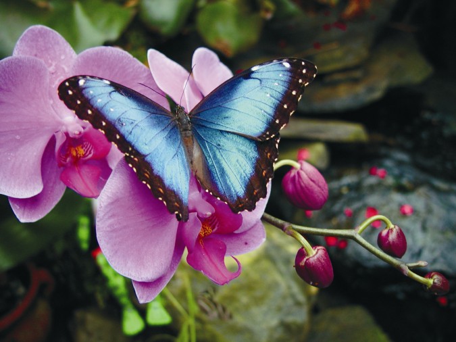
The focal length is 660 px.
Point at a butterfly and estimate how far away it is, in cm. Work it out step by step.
Pixel: (198, 133)
Edges: (70, 109), (287, 121)
Apparent size = √((287 − 70)² + (121 − 109)²) = 217 px
Physical size ≈ 9.2 cm
Distance from the camera = focal length × physical size ÷ apparent size = 660 × 9.2 ÷ 217 = 28.0 cm
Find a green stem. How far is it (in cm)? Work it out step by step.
Pixel: (357, 238)
Edges: (265, 213), (432, 280)
Apparent size = √((432 − 265)² + (280 − 213)²) = 180 px
Physical size ≈ 8.0 cm
Distance from the camera = focal length × physical size ÷ apparent size = 660 × 8.0 ÷ 180 = 29.3 cm
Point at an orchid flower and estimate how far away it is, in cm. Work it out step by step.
Pixel: (150, 220)
Edges: (150, 299), (197, 50)
Apparent size = √((197 − 150)² + (299 − 50)²) = 253 px
Physical size ≈ 10.6 cm
Distance from the camera = focal length × physical size ÷ apparent size = 660 × 10.6 ÷ 253 = 27.7 cm
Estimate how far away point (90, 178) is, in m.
0.286
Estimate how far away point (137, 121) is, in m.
0.267
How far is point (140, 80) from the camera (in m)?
0.299
